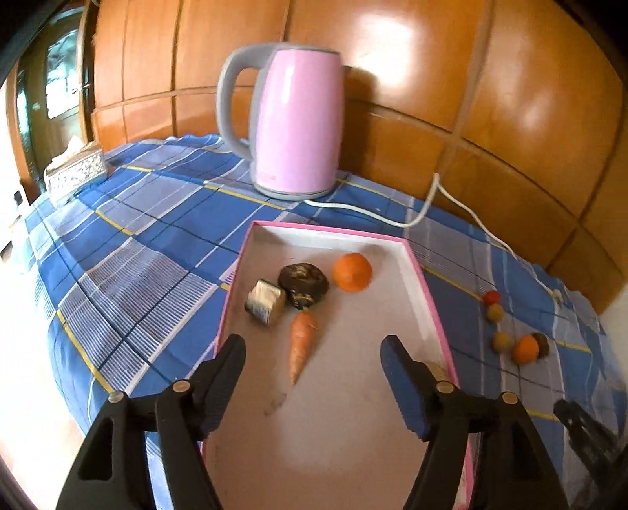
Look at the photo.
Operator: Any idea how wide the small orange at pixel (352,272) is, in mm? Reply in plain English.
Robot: The small orange at pixel (352,272) measures 39 millimeters across.
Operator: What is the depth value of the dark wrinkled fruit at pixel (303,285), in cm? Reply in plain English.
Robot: Relative to the camera, the dark wrinkled fruit at pixel (303,285) sits at a depth of 21.3 centimeters.
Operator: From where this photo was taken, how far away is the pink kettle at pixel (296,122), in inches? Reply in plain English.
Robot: Looking through the camera, the pink kettle at pixel (296,122) is about 10.8 inches away.
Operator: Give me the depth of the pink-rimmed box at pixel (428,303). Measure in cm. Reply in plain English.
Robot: The pink-rimmed box at pixel (428,303) is at a depth of 21.6 centimeters.
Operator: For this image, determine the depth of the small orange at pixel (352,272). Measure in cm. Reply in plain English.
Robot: The distance from the camera to the small orange at pixel (352,272) is 22.4 centimeters.
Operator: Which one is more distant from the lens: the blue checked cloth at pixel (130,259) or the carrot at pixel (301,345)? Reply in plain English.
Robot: Ranking the blue checked cloth at pixel (130,259) and the carrot at pixel (301,345) by depth, the farther comes out as the blue checked cloth.
